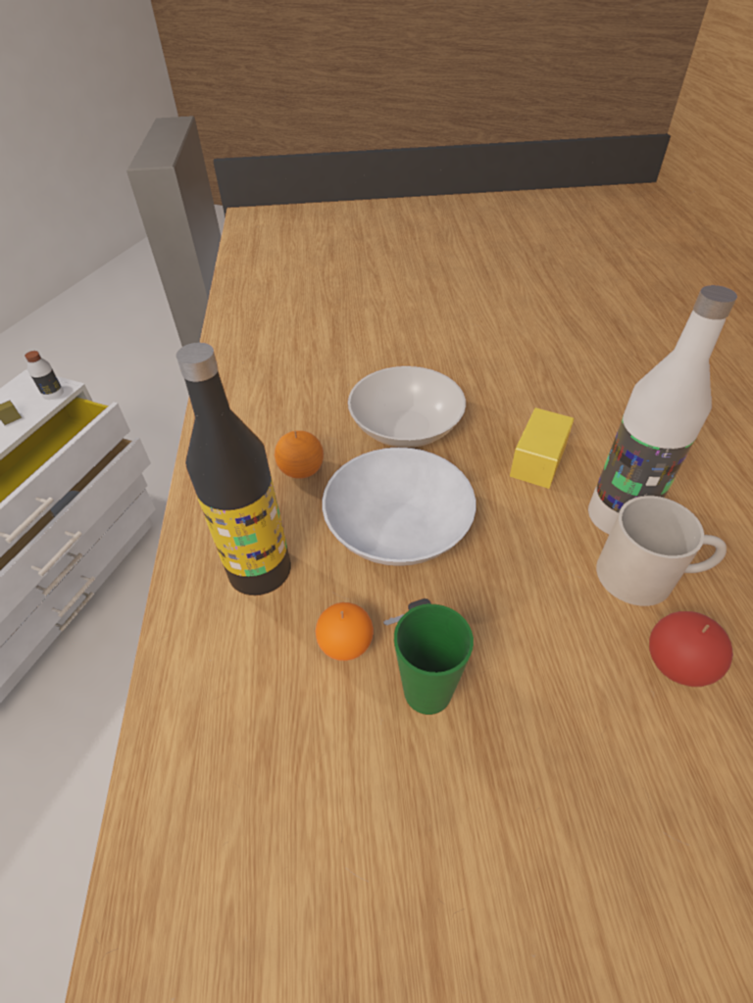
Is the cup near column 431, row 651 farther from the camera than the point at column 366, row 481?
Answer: No
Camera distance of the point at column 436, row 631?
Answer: ~0.546 m
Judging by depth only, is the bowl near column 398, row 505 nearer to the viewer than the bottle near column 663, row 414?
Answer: No
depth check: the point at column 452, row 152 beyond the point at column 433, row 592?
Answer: Yes
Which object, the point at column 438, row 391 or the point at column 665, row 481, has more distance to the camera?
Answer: The point at column 438, row 391
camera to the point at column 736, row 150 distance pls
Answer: ~1.172 m
